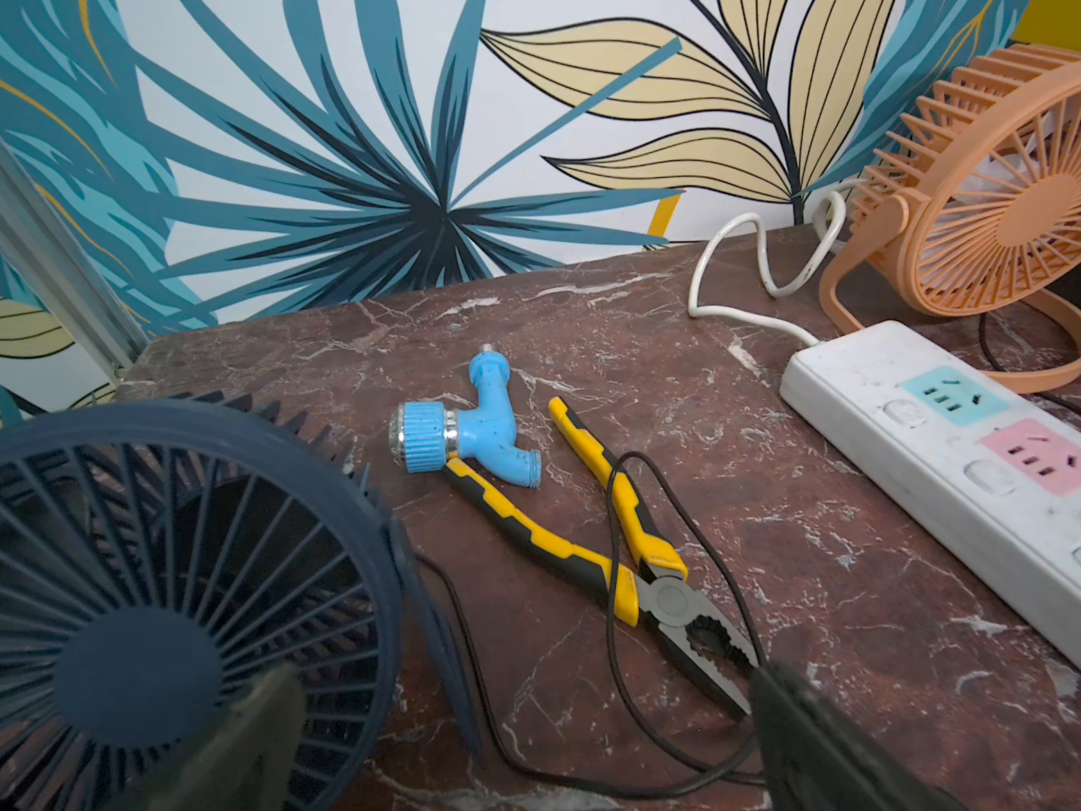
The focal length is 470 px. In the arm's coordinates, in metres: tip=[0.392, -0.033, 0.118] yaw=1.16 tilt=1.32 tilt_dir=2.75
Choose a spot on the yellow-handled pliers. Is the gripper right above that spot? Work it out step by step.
Yellow-handled pliers: at (657, 600)
Going straight down, the gripper lands at: (545, 808)
Gap right in the image ≈ 0.051 m
Gap up in the image ≈ 0.061 m
Image right, in the arm's axes = (cos(yaw), sin(yaw)) = (cos(1.16), sin(1.16)) = (0.399, 0.917)
Image up, in the arm's axes = (-sin(yaw), cos(yaw)) = (-0.917, 0.399)
Move = gap right × image right + gap up × image up = 0.051 × (0.399, 0.917) + 0.061 × (-0.917, 0.399) = (-0.036, 0.071) m
Target = tip + move = (0.392, -0.033) + (-0.036, 0.071) = (0.356, 0.038) m
Length of the move = √((-0.036)² + 0.071²) = 0.080 m
Lined up (within 0.02 m)? 0.080 ≥ 0.02, so no
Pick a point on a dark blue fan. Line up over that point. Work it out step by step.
Dark blue fan: at (133, 551)
Going straight down, the gripper lands at: (545, 808)
Gap right in the image ≈ -0.100 m
Gap up in the image ≈ 0.029 m
Image right, in the arm's axes = (cos(yaw), sin(yaw)) = (cos(1.16), sin(1.16)) = (0.399, 0.917)
Image up, in the arm's axes = (-sin(yaw), cos(yaw)) = (-0.917, 0.399)
Move = gap right × image right + gap up × image up = -0.100 × (0.399, 0.917) + 0.029 × (-0.917, 0.399) = (-0.066, -0.080) m
Target = tip + move = (0.392, -0.033) + (-0.066, -0.080) = (0.326, -0.113) m
Length of the move = √((-0.066)² + (-0.080)²) = 0.104 m
Lined up before moving (within 0.02 m)? 0.104 ≥ 0.02, so no
